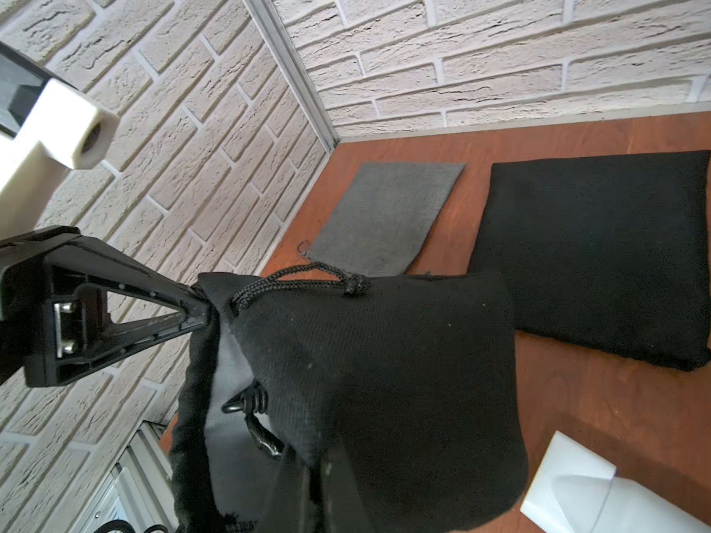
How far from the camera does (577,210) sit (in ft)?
1.34

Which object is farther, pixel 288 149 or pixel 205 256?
pixel 288 149

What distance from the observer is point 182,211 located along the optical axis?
1.777 ft

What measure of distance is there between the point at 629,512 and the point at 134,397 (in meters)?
0.66

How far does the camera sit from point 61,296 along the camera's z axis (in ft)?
0.45

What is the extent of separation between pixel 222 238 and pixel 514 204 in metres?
0.54

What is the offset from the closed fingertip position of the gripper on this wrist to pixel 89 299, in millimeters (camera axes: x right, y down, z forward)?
(-141, -32, 58)

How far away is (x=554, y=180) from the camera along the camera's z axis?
443mm

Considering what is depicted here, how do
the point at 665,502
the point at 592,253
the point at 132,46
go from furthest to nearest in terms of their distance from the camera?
the point at 132,46 > the point at 592,253 > the point at 665,502

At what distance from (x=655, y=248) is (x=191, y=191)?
0.67 m

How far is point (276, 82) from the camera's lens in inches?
25.76

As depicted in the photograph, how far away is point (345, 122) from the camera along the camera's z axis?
70.0 centimetres

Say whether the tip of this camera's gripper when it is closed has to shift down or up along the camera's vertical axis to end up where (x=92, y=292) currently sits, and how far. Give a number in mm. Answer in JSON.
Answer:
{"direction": "up", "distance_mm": 35}

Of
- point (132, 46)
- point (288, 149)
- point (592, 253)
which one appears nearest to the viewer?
point (592, 253)

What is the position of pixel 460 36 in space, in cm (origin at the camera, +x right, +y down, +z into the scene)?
(15.6, -32.7, 47.8)

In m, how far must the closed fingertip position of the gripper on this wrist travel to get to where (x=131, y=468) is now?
0.62

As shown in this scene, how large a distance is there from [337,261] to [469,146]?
0.29 metres

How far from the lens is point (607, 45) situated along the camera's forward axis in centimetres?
43.2

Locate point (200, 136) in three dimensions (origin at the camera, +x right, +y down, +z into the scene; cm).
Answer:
(-30.3, -23.7, 54.4)

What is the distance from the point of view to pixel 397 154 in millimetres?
619

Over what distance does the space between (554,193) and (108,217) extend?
0.67 metres

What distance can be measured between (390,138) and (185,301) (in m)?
0.60

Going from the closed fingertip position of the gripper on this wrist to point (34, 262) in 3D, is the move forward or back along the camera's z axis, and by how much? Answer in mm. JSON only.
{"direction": "forward", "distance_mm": 32}

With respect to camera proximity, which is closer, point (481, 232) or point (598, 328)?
point (598, 328)

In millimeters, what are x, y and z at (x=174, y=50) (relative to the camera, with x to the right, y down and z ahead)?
(-315, -350, 477)

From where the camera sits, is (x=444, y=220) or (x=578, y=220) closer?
(x=578, y=220)

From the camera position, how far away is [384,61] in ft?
1.83
